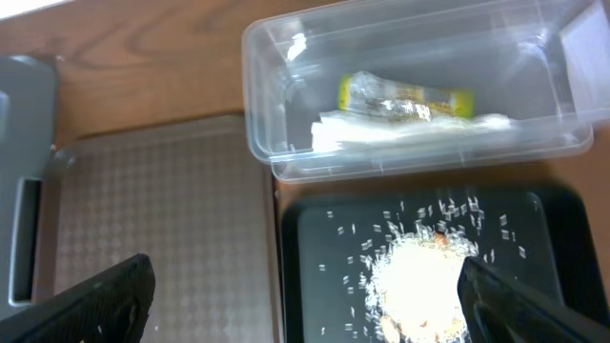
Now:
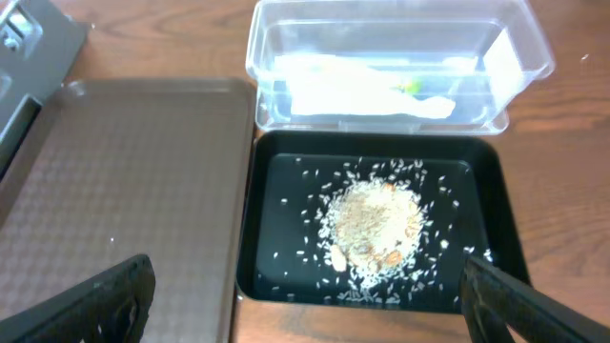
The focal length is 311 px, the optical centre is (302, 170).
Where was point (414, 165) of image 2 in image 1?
[467, 204]
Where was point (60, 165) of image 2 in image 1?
[82, 249]
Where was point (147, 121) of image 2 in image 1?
[153, 183]
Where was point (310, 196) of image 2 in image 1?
[350, 258]
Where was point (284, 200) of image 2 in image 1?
[322, 266]
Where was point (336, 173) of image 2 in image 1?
[376, 226]
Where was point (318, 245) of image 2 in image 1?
[367, 315]
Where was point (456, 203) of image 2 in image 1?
[522, 249]
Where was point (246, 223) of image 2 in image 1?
[286, 306]
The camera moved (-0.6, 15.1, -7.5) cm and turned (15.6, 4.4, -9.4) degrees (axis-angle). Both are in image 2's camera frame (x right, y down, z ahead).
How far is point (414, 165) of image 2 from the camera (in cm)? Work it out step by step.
Match in image 1: (467, 204)
Lens distortion: small
With the camera's turn undone = (467, 204) rotated by (-15.6, -4.4, 9.4) degrees = (434, 318)
Parallax in y = 318 - 165 = 153 px
Pixels from centre = 318 - 170 = 148 px
Depth = (focal length * move down - pixels from centre * move ahead) / parallax = (311 * 15.1 - 148 * (-7.5)) / 153 = (4696.1 - (-1110)) / 153 = 5806.1 / 153 = 37.9 cm
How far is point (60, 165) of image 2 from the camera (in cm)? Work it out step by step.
Match in image 1: (82, 249)
Lens distortion: small
With the camera's turn undone = (82, 249) rotated by (-15.6, -4.4, 9.4) degrees = (-1, 309)
Parallax in y = 309 - 165 = 144 px
Pixels from centre = 309 - 170 = 139 px
Depth = (focal length * move down - pixels from centre * move ahead) / parallax = (311 * 15.1 - 139 * (-7.5)) / 144 = (4696.1 - (-1042.5)) / 144 = 5738.6 / 144 = 39.9 cm
